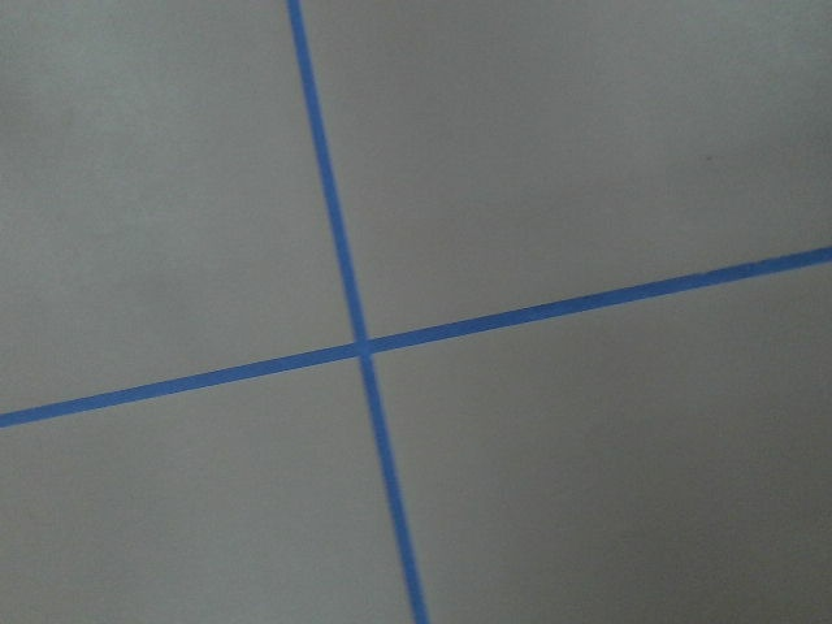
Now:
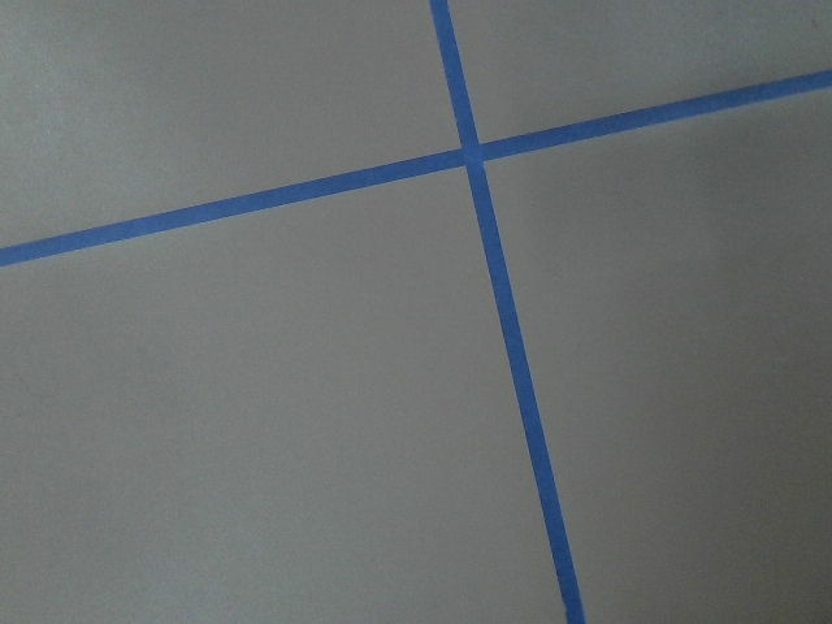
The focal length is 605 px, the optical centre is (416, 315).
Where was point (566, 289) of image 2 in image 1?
[438, 458]
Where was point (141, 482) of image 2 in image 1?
[106, 597]
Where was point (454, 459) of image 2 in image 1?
[344, 596]
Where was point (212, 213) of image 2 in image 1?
[168, 388]
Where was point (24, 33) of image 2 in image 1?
[42, 248]
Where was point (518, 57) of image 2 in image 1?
[404, 268]
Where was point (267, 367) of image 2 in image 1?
[202, 511]
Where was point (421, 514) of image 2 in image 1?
out of view
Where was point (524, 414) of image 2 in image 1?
[401, 561]
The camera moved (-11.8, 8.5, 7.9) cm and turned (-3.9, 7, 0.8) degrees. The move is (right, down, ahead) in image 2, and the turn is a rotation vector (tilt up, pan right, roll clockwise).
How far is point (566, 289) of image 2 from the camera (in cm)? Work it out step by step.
In image 1: (438, 458)
Lens distortion: small
Without the rotation = (438, 458) rotated by (3.9, -7, -0.8) degrees = (366, 416)
Parallax in x = 366 − 566 = -200 px
Pixels from centre = 366 − 416 = -50 px
Depth = (focal length × move right − pixels from centre × move ahead) / parallax = (605 × (-11.8) − (-50) × 7.9) / (-200) = (-7139 − (-395)) / (-200) = -6744 / (-200) = 33.7 cm
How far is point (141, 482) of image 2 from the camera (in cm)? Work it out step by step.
In image 1: (106, 597)
Lens distortion: small
Without the rotation = (106, 597) rotated by (3.9, -7, -0.8) degrees = (21, 572)
Parallax in x = 21 − 141 = -120 px
Pixels from centre = 21 − 416 = -395 px
Depth = (focal length × move right − pixels from centre × move ahead) / parallax = (605 × (-11.8) − (-395) × 7.9) / (-120) = (-7139 − (-3120.5)) / (-120) = -4018.5 / (-120) = 33.5 cm
